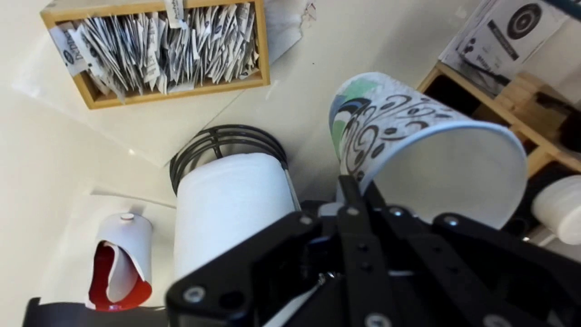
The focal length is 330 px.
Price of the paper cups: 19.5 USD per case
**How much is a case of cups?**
A case of paper cups costs 19.5 USD.

**depth check: the point at [381, 23] beyond the point at [68, 217]?**
No

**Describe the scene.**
A black gripper is at a patterned paper cup above a pale surface. Nearby are a wooden box full of small paper packets, a white roll by a black wire frame, and a red-and-white object. A wooden organizer stands on the right.

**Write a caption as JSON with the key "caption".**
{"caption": "A robot gripper at a patterned paper cup, near a wooden box of packets and a white roll"}

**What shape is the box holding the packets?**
The box is rectangular.

